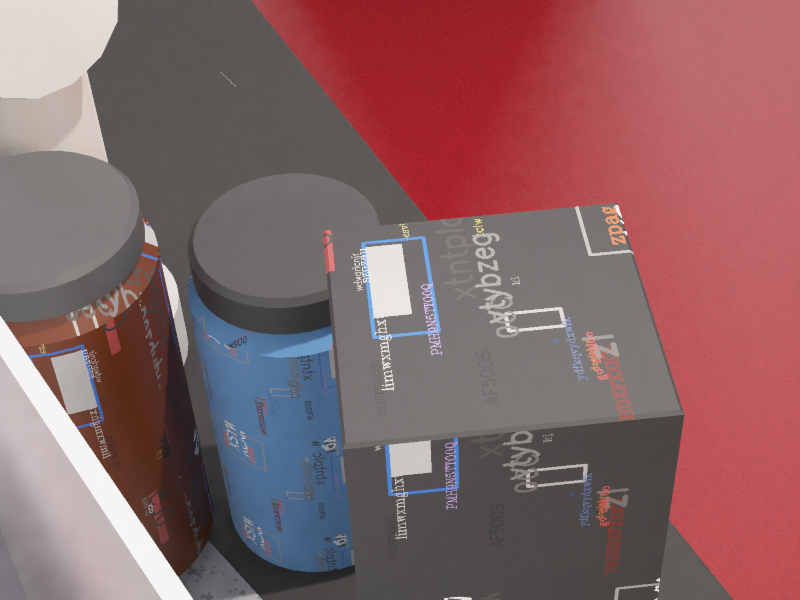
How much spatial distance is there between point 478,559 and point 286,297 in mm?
117

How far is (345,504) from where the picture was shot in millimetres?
481

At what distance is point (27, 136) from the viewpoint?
0.481 meters

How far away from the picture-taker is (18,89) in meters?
0.455

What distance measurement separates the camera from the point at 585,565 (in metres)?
0.336

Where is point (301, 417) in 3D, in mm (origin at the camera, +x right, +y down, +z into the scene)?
(-30, 36, 446)

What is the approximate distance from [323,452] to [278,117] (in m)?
0.280

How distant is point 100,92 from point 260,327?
0.337m

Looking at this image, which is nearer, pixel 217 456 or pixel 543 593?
pixel 543 593

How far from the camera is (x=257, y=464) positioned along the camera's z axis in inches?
18.41

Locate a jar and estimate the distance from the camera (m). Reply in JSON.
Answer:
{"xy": [276, 361], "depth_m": 0.428}

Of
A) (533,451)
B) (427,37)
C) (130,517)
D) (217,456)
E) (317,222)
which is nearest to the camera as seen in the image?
(130,517)

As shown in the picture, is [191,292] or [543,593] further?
[191,292]

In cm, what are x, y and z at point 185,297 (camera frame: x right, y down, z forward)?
(-9.1, -0.1, 61.4)

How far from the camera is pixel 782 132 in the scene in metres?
1.724

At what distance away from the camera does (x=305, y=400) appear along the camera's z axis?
441 mm

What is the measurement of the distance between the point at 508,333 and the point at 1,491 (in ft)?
0.549

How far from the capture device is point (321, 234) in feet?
1.428
